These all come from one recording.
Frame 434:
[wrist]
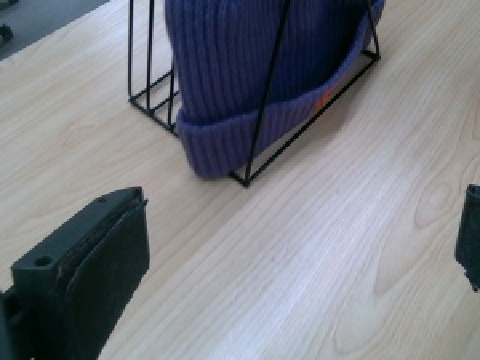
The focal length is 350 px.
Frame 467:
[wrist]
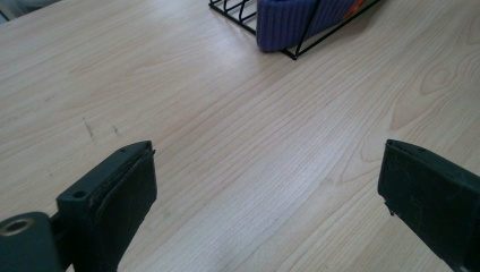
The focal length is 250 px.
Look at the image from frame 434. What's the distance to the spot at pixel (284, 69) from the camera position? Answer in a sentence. The camera is 25.5 centimeters from the spot at pixel (284, 69).
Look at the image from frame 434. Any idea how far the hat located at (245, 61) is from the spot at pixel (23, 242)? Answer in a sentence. It's about 21.3 centimeters.
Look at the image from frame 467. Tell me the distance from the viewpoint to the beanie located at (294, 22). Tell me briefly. Somewhere near 24.3 centimeters.
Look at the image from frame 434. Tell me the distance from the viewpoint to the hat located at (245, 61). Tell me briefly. Maybe 21.3 centimeters.
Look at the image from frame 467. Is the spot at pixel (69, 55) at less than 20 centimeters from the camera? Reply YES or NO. NO
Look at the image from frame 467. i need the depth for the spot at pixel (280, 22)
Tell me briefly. 24.0 centimeters.
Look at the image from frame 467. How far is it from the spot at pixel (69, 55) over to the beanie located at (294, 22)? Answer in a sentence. My estimate is 27.1 centimeters.
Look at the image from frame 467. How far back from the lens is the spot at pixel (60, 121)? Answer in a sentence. I'd say 24.2 centimeters.
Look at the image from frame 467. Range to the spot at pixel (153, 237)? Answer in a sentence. I'd say 17.4 centimeters.
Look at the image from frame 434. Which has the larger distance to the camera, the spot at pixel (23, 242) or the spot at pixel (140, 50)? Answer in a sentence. It would be the spot at pixel (140, 50).
